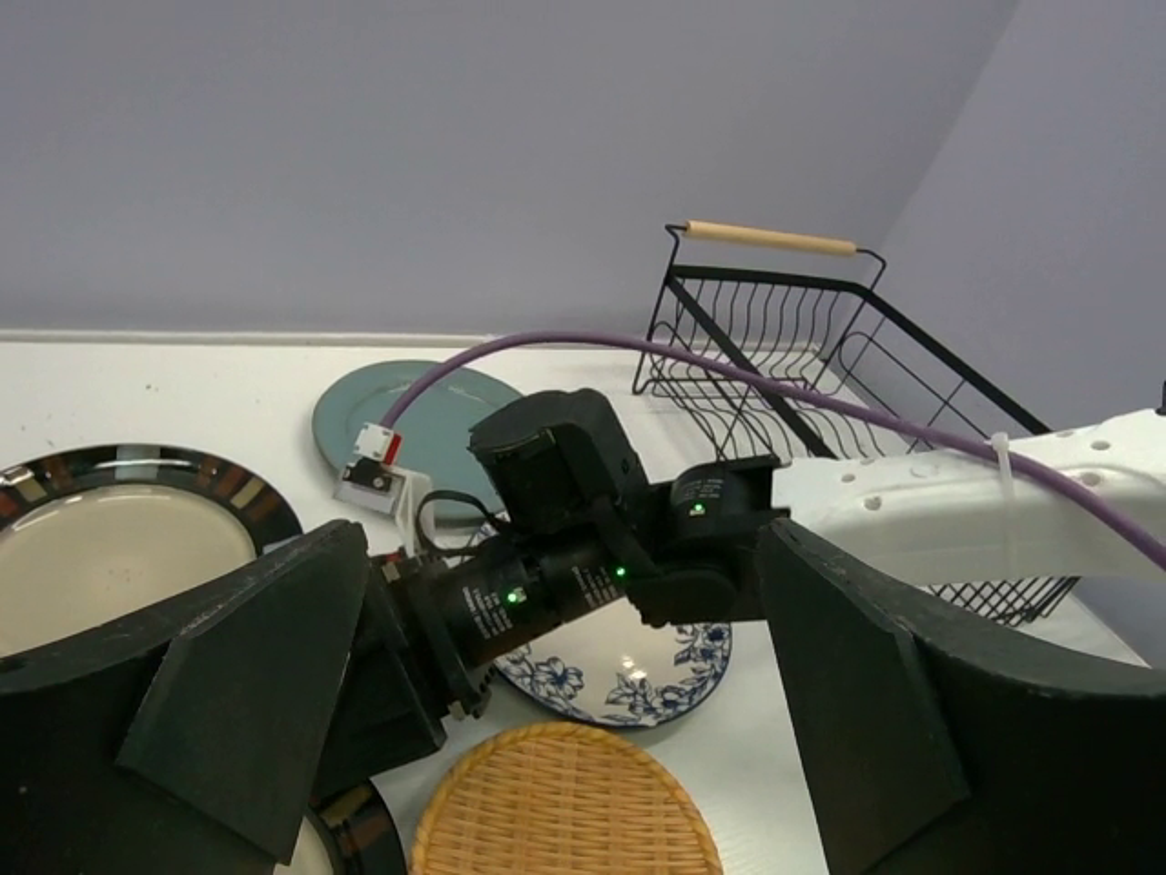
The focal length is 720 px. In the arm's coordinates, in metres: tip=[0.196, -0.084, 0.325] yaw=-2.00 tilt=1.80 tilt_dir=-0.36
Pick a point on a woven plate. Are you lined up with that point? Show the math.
Woven plate: at (552, 797)
Spot straight below the gripper: below the image
Gap right in the image ≈ 0.072 m
Gap up in the image ≈ 0.101 m
Image right, in the arm's axes = (cos(yaw), sin(yaw)) = (cos(-2.00), sin(-2.00)) = (-0.416, -0.909)
Image up, in the arm's axes = (-sin(yaw), cos(yaw)) = (0.909, -0.416)
Move = gap right × image right + gap up × image up = 0.072 × (-0.416, -0.909) + 0.101 × (0.909, -0.416) = (0.062, -0.107) m
New position = tip + move = (0.196, -0.084) + (0.062, -0.107) = (0.258, -0.191) m
Length of the move = √(0.062² + (-0.107)²) = 0.124 m
Lined up (within 0.02 m)? 0.124 ≥ 0.02, so no
